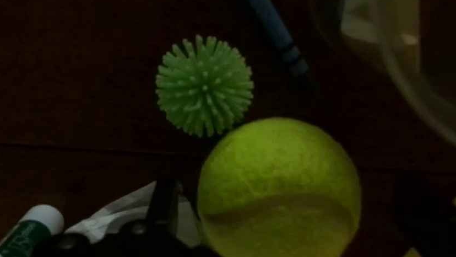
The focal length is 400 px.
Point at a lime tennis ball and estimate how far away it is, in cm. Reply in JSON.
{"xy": [282, 168], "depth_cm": 13.7}
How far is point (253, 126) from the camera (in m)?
0.152
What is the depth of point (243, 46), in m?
0.180
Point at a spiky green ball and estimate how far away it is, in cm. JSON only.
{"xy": [205, 86], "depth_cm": 15.8}
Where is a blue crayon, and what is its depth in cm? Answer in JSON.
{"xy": [261, 9], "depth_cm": 17.0}
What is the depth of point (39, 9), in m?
0.171
